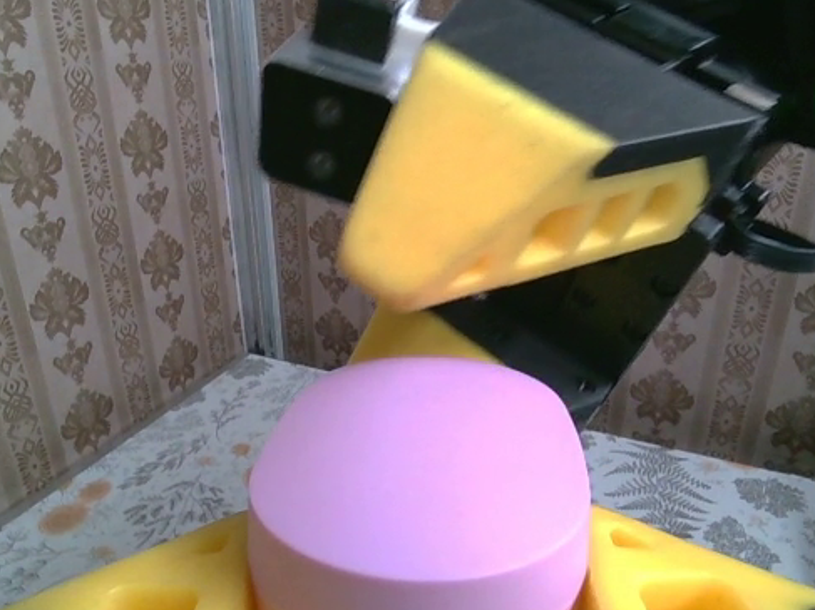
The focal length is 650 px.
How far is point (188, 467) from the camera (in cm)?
65.9
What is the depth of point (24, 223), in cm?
59.8
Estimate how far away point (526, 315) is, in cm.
18.1
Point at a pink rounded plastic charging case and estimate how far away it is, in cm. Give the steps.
Location: (422, 500)
Endpoints: (250, 531), (588, 531)
Size in pixels = 588 - 250 = 338 px
Physical size ≈ 3.5 cm
Depth = focal length * physical size / size in pixels = 650 * 3.5 / 338 = 6.7 cm
